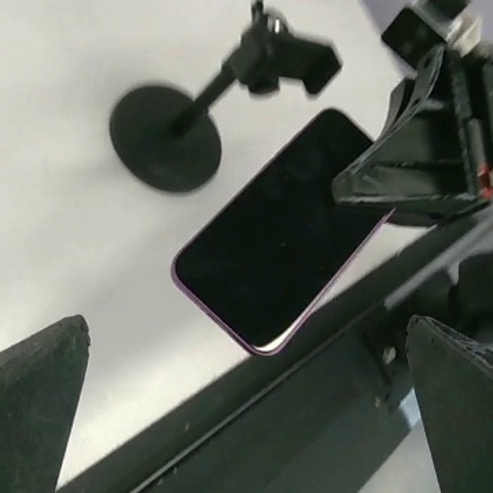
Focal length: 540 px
To bring the tool in line with the phone stand seen at (162,129), nudge it left.
The fingertips would draw level with the phone stand seen at (162,129) after a forward move of 32.9 centimeters.
